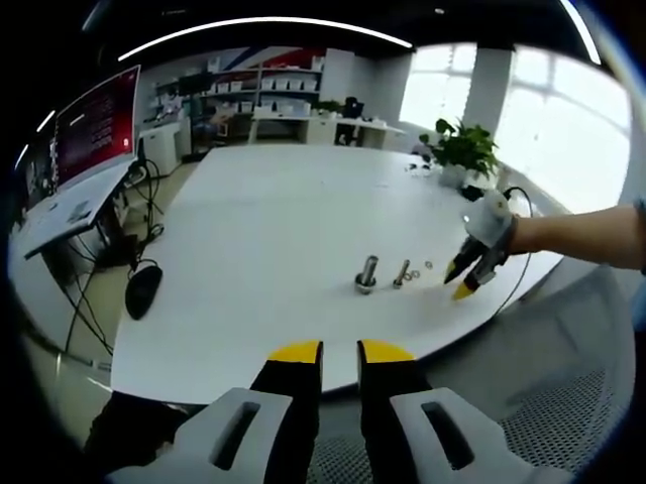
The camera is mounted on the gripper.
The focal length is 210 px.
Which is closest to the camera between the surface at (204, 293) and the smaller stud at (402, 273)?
The surface at (204, 293).
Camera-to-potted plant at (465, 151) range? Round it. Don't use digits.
Thirty-one inches.
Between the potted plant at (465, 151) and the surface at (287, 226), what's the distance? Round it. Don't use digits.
Thirty-four inches.
